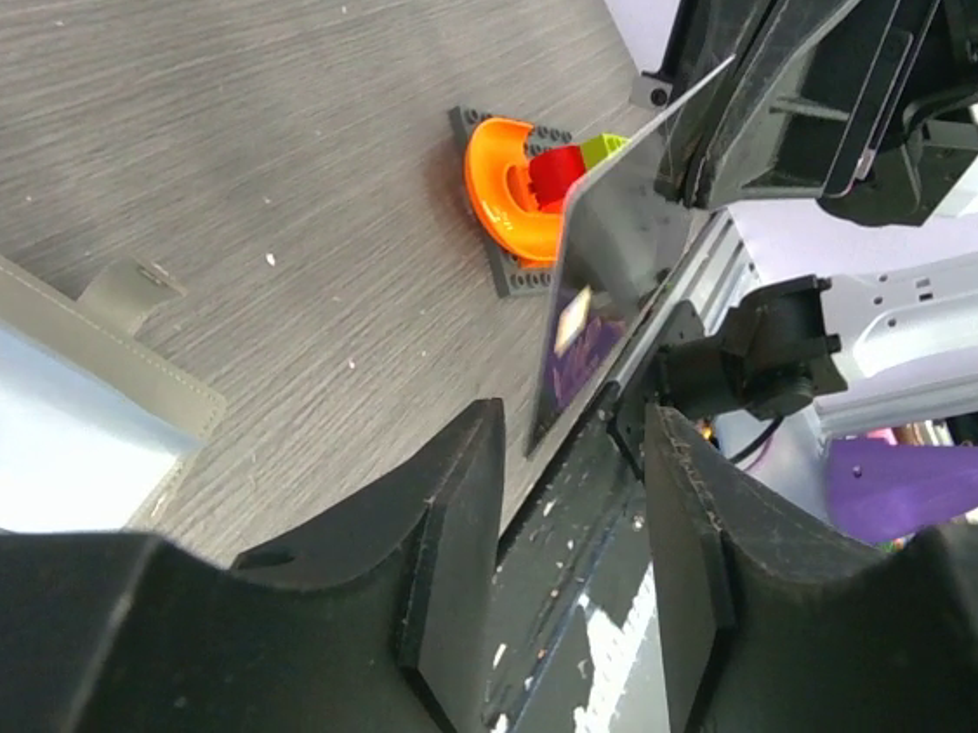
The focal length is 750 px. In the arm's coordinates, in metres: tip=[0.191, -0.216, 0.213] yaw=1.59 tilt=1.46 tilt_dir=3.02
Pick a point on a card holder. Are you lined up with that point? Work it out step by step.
Card holder: at (28, 421)
Spot straight below the gripper: (109, 550)
Offset right in the picture: about -0.043 m
Offset up in the picture: about 0.028 m
Picture right, in the arm's axes = (cos(yaw), sin(yaw)) = (cos(1.59), sin(1.59)) = (-0.019, 1.000)
Picture up, in the arm's axes = (-sin(yaw), cos(yaw)) = (-1.000, -0.019)
Move = offset right * picture right + offset up * picture up = -0.043 * (-0.019, 1.000) + 0.028 * (-1.000, -0.019) = (-0.027, -0.044) m
Target = tip + move = (0.191, -0.216) + (-0.027, -0.044) = (0.164, -0.260) m
Distance to move = sqrt((-0.027)^2 + (-0.044)^2) = 0.052 m
Lined up (within 0.02 m)? 0.052 >= 0.02, so no
